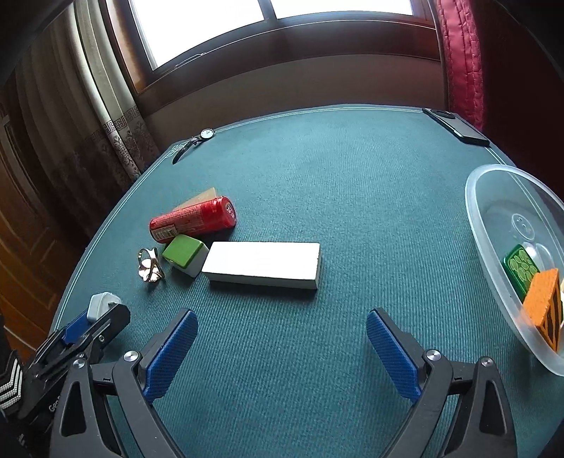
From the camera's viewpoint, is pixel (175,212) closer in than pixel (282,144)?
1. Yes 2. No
1
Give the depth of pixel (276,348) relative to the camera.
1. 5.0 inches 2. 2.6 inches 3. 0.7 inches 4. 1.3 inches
1
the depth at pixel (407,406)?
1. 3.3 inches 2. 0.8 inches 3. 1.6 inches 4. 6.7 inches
1
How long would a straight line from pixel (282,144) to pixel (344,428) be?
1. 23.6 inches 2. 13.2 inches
2
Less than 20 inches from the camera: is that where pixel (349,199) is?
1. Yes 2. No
1
